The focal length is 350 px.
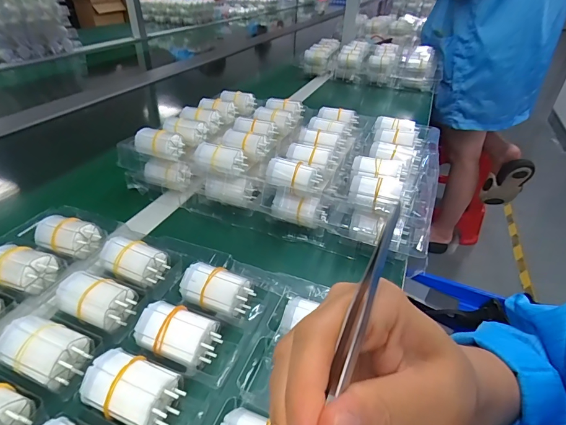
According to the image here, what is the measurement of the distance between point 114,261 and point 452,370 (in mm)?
302

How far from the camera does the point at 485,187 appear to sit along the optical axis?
4.188ft

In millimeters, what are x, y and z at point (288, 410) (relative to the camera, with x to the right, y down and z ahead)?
(2, 72, 127)

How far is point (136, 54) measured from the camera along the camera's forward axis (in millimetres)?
1387

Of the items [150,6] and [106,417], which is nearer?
[106,417]

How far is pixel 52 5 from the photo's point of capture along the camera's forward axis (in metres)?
1.069

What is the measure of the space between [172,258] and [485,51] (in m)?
1.189

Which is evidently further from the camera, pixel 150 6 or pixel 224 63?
pixel 224 63

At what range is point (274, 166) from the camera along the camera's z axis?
413 millimetres

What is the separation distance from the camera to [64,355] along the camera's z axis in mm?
257

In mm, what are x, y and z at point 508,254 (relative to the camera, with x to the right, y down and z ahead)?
(965, 179, 1496)

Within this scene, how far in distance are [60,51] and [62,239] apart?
108.2 cm

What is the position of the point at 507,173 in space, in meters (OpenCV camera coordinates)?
(0.762, -0.133, 1.184)

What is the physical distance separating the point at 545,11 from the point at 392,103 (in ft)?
1.681

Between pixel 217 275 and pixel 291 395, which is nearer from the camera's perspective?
pixel 291 395

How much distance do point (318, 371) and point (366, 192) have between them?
0.891ft

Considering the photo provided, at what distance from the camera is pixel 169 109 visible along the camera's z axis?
2.392 meters

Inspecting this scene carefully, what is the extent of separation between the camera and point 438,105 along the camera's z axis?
3.788 ft

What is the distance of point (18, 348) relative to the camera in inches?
10.23

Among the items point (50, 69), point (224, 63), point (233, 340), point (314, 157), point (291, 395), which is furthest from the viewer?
point (224, 63)

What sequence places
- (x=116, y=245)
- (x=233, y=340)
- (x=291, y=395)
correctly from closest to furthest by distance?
(x=291, y=395) → (x=233, y=340) → (x=116, y=245)

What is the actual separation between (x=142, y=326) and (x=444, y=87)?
117.1cm

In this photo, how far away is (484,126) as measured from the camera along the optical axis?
115.8 centimetres
